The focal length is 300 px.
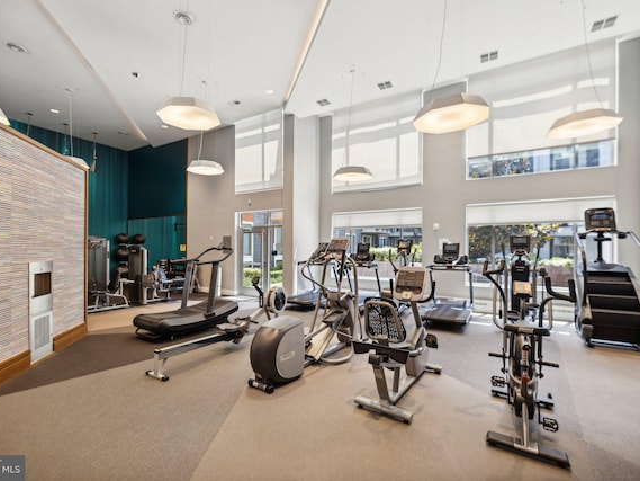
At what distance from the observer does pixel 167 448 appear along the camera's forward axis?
215cm

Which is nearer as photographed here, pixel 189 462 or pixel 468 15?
pixel 189 462

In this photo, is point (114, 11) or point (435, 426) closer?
point (435, 426)

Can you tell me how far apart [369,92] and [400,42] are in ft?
6.49

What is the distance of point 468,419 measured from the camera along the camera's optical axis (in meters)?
2.63

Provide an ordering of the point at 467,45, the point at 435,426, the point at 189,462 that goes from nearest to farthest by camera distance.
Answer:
1. the point at 189,462
2. the point at 435,426
3. the point at 467,45

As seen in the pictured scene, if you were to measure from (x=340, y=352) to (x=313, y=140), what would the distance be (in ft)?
22.8

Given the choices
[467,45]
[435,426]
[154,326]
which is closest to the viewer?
[435,426]

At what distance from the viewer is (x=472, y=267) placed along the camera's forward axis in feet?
24.1

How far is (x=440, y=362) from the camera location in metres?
3.96

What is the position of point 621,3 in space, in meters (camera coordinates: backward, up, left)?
(-4.84, 3.59, -4.56)

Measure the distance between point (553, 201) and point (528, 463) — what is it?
6.31m

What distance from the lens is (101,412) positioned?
2.60 m

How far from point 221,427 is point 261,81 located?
709 cm

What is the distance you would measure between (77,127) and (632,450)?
538 inches

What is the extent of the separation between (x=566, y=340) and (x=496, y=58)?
5412 millimetres

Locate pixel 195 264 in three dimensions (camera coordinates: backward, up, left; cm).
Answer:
(-479, -38, 201)

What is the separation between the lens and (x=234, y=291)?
9.40 meters

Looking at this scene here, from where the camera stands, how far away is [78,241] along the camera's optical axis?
15.7 ft

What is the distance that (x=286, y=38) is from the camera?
5.66 meters

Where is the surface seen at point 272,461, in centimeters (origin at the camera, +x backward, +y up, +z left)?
(-205, -149, 33)

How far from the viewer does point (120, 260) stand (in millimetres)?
10305

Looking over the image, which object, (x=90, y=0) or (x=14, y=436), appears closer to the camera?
(x=14, y=436)
